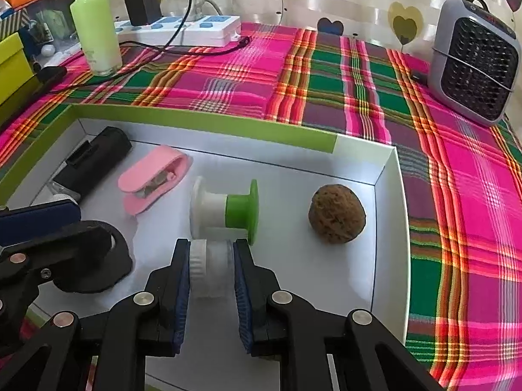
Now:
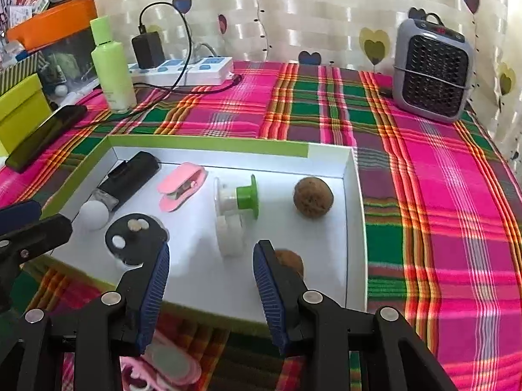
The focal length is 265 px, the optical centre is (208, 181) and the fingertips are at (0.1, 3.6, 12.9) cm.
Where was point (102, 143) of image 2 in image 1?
[65, 113]
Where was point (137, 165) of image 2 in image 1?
[104, 144]
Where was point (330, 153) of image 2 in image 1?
[362, 149]
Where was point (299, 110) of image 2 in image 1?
[318, 85]
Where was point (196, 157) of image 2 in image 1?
[180, 138]
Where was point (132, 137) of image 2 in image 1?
[102, 107]
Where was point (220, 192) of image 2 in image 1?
[202, 201]
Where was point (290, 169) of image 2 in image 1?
[306, 166]
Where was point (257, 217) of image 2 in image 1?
[253, 238]
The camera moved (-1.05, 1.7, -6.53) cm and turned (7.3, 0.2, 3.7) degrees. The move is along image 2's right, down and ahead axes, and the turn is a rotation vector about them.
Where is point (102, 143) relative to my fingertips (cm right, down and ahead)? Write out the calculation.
In image 1: (65, 113)
Lens distortion: too large to triangulate
Depth ≈ 26.1 cm
Right of the camera ≈ -11.2 cm
Down from the camera ≈ -4.0 cm
From the fingertips = (right, down, depth) - fingertips = (-11.2, -4.0, 26.1) - (0.1, 3.6, 12.9) = (-11.3, -7.6, 13.2) cm
Would closing now pinch that exact spot? no
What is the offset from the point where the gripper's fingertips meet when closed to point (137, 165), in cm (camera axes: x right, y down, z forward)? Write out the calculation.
In image 1: (104, 144)
Lens distortion: too large to triangulate
Depth ≈ 24.1 cm
Right of the camera ≈ -6.7 cm
Down from the camera ≈ -1.5 cm
From the fingertips = (right, down, depth) - fingertips = (-6.7, -1.5, 24.1) - (0.1, 3.6, 12.9) = (-6.8, -5.1, 11.2) cm
Would closing now pinch that exact spot? no
